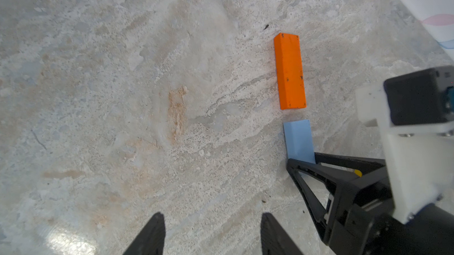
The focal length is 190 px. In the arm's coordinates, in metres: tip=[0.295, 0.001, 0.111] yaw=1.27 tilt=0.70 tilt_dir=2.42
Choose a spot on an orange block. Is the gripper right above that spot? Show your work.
Orange block: at (286, 42)
Spot straight below the gripper: (181, 183)
Error right in the image ≈ 0.122 m
Error up in the image ≈ 0.153 m
Image right, in the arm's axes = (cos(yaw), sin(yaw)) = (cos(1.27), sin(1.27)) = (0.296, 0.955)
Image up, in the arm's axes = (-sin(yaw), cos(yaw)) = (-0.955, 0.296)
Move = error right · image right + error up · image up = 0.122 · (0.296, 0.955) + 0.153 · (-0.955, 0.296) = (-0.110, 0.162) m
Goal = tip + move = (0.295, 0.001) + (-0.110, 0.162) = (0.185, 0.163) m
Distance to move = √((-0.110)² + 0.162²) = 0.196 m
Lined up (within 0.02 m)? 0.196 ≥ 0.02, so no
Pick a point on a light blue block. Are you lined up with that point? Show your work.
Light blue block: at (299, 140)
Spot straight below the gripper: (181, 183)
Error right in the image ≈ 0.134 m
Error up in the image ≈ 0.040 m
Image right, in the arm's axes = (cos(yaw), sin(yaw)) = (cos(1.27), sin(1.27)) = (0.296, 0.955)
Image up, in the arm's axes = (-sin(yaw), cos(yaw)) = (-0.955, 0.296)
Move = error right · image right + error up · image up = 0.134 · (0.296, 0.955) + 0.040 · (-0.955, 0.296) = (0.001, 0.140) m
Goal = tip + move = (0.295, 0.001) + (0.001, 0.140) = (0.296, 0.141) m
Distance to move = √(0.001² + 0.140²) = 0.140 m
Lined up (within 0.02 m)? 0.140 ≥ 0.02, so no
